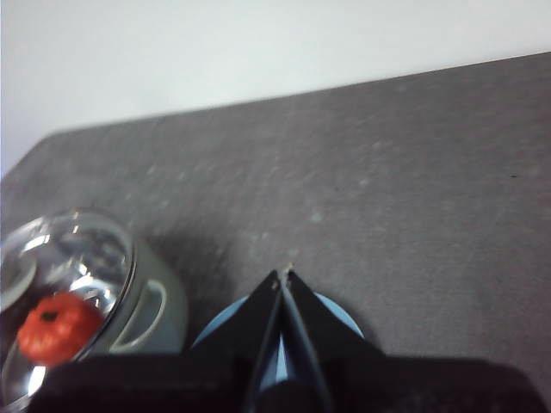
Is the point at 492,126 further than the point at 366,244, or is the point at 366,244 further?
the point at 492,126

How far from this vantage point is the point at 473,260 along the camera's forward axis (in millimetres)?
426

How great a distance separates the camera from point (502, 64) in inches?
25.62

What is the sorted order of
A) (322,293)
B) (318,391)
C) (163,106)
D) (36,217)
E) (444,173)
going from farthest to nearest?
(163,106)
(36,217)
(444,173)
(322,293)
(318,391)

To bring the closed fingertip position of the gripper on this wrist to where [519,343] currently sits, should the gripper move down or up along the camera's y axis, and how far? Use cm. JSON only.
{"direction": "down", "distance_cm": 10.1}

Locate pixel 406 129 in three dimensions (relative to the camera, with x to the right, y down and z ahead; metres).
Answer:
(0.194, -0.119, 0.607)

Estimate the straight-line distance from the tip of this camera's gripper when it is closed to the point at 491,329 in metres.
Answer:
0.326

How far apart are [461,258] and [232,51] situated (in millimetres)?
567

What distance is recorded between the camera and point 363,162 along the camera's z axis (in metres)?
0.586

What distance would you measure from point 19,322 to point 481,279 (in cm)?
51.8

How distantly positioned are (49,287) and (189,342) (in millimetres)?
186

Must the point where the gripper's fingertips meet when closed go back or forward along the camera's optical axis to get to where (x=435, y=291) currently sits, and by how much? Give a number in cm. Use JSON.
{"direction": "forward", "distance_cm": 28.1}

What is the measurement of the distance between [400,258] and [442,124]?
9.93 inches

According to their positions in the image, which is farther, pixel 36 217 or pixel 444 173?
pixel 36 217

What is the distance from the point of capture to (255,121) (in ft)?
2.493

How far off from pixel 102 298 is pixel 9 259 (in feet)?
0.515

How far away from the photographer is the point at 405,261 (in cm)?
45.0

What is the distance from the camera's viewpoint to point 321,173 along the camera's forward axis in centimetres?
59.7

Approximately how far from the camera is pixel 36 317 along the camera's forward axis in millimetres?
398

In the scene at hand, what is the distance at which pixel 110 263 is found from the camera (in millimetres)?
475

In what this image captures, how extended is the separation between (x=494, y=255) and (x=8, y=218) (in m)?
0.855

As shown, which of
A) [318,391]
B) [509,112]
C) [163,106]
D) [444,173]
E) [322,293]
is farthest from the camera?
[163,106]

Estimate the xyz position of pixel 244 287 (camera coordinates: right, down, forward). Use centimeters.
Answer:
(-4.9, 10.5, 49.1)

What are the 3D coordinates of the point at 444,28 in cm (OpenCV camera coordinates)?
(27.0, -29.5, 65.0)

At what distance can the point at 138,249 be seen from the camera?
1.303 ft

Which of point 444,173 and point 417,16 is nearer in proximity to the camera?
point 444,173

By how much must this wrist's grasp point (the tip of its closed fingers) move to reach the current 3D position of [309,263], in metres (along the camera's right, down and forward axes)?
(0.034, 0.048, 0.354)
